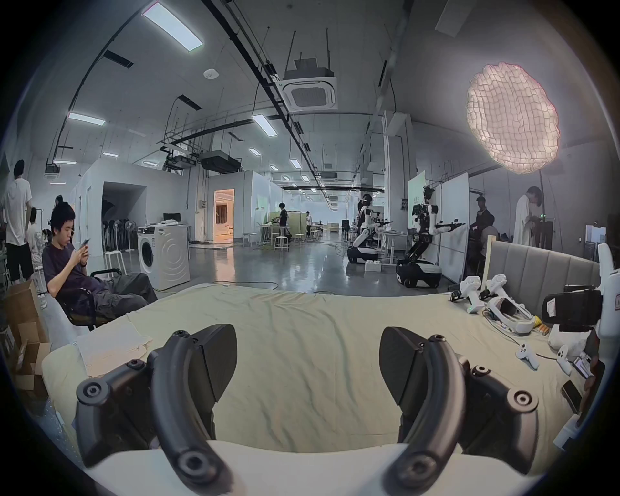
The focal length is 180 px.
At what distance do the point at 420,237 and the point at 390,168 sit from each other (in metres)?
3.940

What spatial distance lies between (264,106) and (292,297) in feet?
16.494

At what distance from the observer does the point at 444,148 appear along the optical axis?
524.9cm

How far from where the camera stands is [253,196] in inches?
259.47

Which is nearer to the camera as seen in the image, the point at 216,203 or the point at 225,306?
the point at 225,306

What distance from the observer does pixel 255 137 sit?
5.976 meters

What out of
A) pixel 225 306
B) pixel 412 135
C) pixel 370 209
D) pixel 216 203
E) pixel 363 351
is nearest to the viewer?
pixel 363 351

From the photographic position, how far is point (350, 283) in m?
2.732

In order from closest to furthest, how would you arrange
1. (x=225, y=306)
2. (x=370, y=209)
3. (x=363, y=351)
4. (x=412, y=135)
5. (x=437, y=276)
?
(x=363, y=351) → (x=225, y=306) → (x=437, y=276) → (x=370, y=209) → (x=412, y=135)

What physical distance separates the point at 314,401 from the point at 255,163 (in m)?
8.123

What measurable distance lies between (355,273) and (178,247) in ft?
9.619

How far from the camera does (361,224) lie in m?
3.958

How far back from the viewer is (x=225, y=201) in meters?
6.916

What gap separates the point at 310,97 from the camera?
8.467 ft

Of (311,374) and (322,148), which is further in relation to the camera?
(322,148)

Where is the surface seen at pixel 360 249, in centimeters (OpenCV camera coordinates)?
(109.2, 2.7, 392.1)

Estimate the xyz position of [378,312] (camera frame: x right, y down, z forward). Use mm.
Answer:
(314, 296, 777)

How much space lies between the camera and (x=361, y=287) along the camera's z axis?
251.3cm

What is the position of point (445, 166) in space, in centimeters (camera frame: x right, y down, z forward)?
(538.3, -329.0, 551.6)

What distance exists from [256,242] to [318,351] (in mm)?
6406

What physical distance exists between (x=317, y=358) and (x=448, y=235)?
3297 mm

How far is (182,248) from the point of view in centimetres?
213.6

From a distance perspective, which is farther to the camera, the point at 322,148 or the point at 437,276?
the point at 322,148
